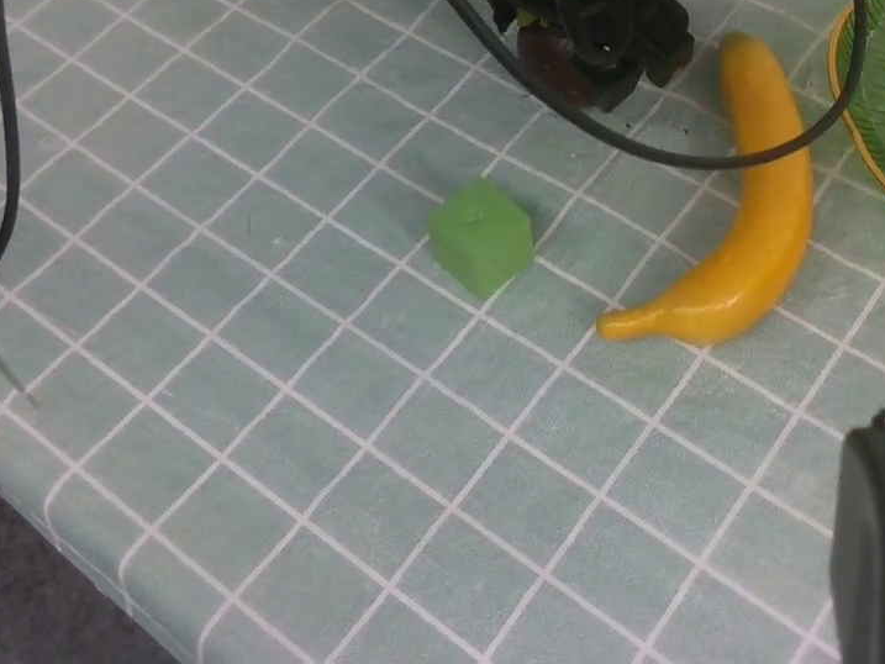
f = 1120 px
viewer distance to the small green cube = 0.503 m
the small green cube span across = 0.047 m
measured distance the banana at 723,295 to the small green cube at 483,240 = 0.109 m
